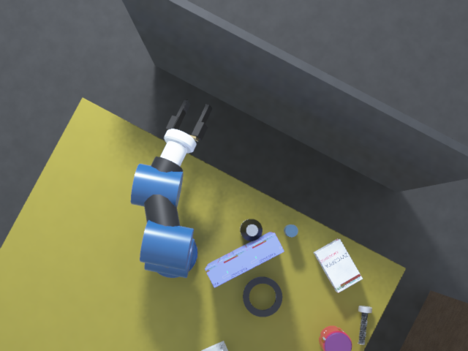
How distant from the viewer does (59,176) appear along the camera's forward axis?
2373 millimetres

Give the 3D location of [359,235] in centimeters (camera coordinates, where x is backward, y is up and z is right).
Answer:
(-321.7, -23.3, 48.5)

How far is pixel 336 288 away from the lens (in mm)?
2292

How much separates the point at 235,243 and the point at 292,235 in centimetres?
17.7

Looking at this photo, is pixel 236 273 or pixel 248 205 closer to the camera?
pixel 236 273

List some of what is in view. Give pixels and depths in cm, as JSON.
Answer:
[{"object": "bottle", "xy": [251, 229], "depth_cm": 213.4}]

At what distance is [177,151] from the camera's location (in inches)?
84.04

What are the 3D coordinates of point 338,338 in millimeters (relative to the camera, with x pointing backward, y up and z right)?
(-2210, -432, 279)

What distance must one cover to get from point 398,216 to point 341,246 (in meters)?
0.984

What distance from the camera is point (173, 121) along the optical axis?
2.194 metres

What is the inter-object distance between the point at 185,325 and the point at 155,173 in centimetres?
50.2

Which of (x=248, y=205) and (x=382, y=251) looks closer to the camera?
(x=248, y=205)

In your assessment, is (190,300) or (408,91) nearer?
(190,300)

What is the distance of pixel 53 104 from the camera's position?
324.7cm

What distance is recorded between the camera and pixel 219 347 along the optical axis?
224.2 centimetres

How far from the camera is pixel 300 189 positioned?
10.589 feet

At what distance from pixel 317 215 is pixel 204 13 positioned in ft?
4.577

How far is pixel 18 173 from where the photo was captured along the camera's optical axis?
323.2 centimetres
